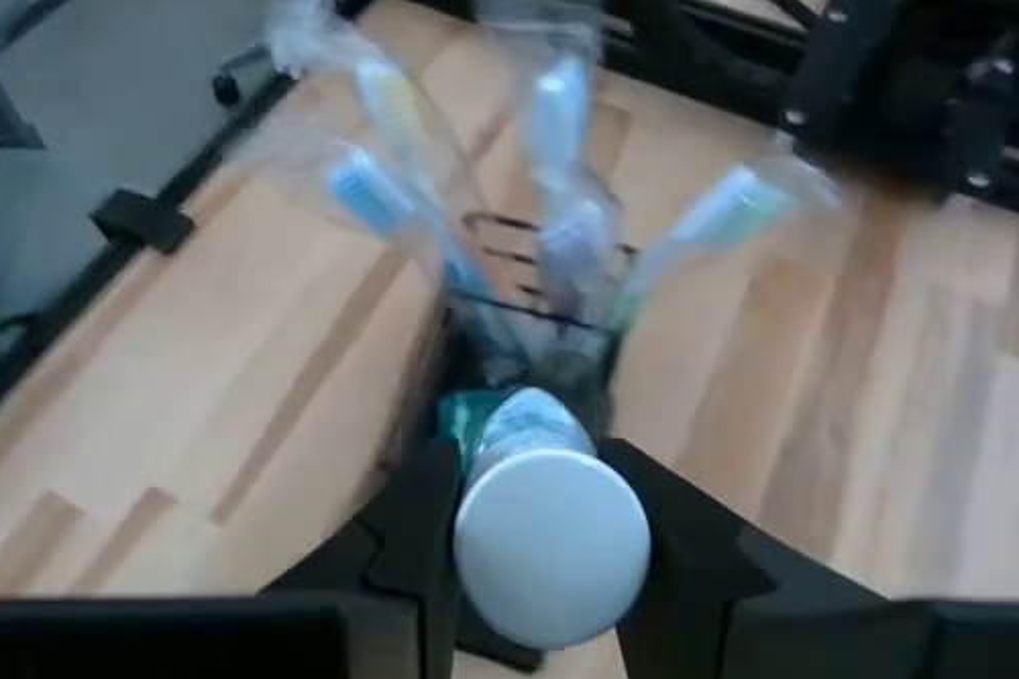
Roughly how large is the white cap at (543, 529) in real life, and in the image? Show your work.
Actual span ≈ 2.3 cm
Edge pixels: (508, 459), (596, 635)
Apparent span = √((596 − 508)² + (635 − 459)²) = 197 px
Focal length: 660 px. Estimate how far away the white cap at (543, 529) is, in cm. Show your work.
Distance from the camera = focal length × actual span / apparent span = 660 × 2.3 / 197 = 7.7 cm
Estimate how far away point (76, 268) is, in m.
0.387
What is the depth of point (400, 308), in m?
0.366
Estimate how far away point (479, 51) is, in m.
0.462
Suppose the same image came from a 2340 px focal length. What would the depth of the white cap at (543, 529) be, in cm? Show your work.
Distance from the camera = focal length × actual span / apparent span = 2340 × 2.3 / 197 = 27.3 cm
